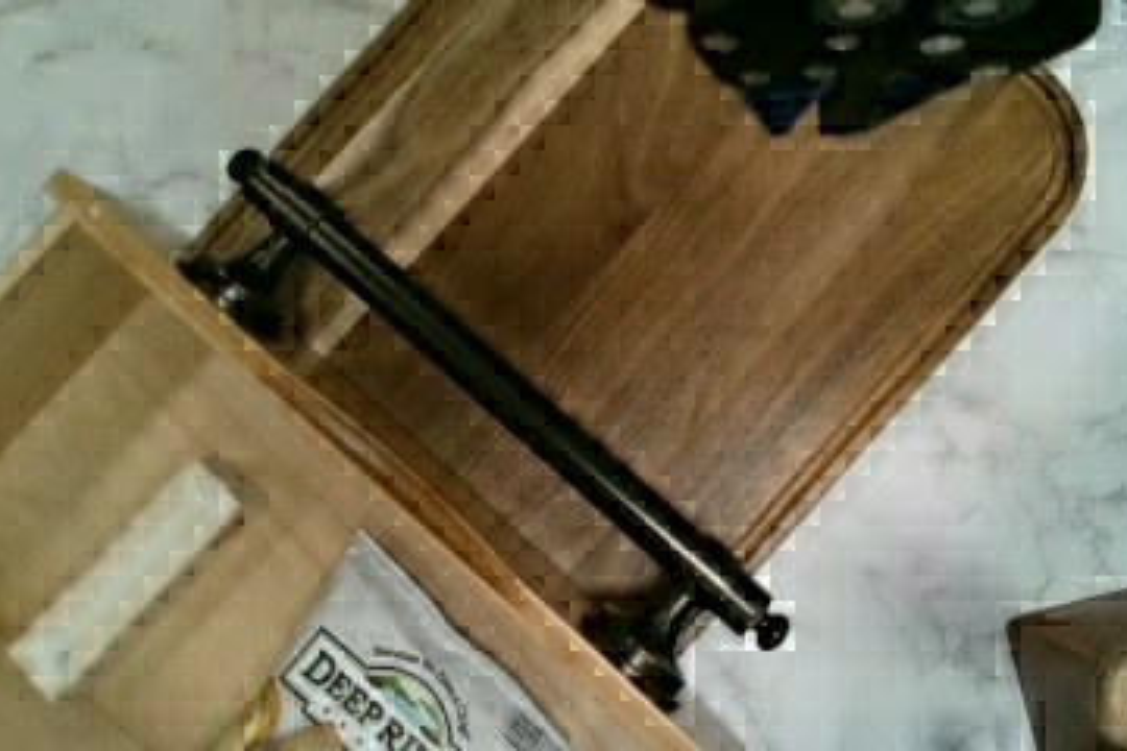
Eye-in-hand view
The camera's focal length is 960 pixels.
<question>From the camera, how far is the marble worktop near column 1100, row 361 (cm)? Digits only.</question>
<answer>46.5</answer>
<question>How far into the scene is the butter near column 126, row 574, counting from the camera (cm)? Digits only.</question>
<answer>42.2</answer>
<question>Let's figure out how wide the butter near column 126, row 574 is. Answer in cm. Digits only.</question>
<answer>2.9</answer>
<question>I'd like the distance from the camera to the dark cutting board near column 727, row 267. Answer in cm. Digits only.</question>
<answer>46.4</answer>
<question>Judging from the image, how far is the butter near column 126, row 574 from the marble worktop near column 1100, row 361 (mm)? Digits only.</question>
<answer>457</answer>
